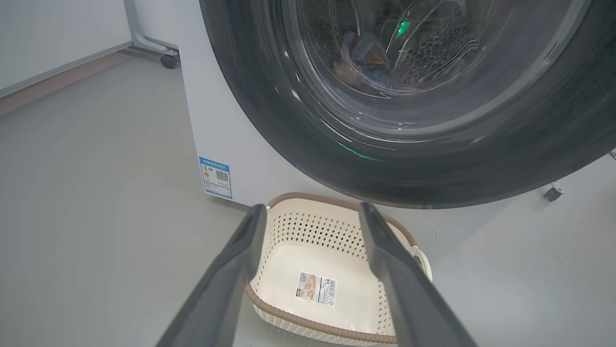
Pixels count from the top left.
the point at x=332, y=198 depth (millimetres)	429
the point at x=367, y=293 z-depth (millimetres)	450
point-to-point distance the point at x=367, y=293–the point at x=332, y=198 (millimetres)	200
